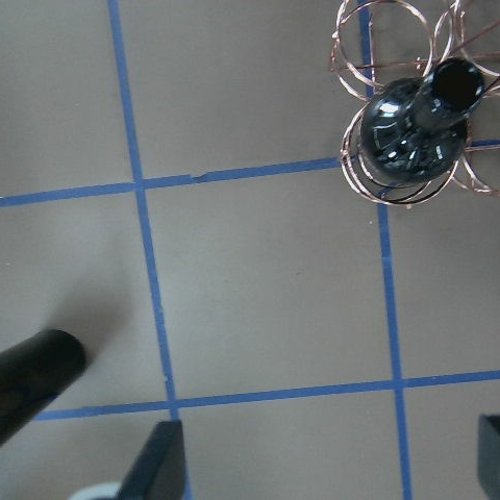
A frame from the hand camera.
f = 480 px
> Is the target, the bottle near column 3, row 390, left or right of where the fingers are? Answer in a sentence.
The bottle near column 3, row 390 is positioned to the gripper's left.
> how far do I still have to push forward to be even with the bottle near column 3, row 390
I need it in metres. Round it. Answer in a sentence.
Measured along the approach axis, the fingertips are short of the bottle near column 3, row 390 by 0.23 m.
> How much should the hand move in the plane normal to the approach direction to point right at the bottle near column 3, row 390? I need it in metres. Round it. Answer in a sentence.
To center the bottle near column 3, row 390 on the tool axis, the gripper moves 0.25 m to the left and 0.08 m down.
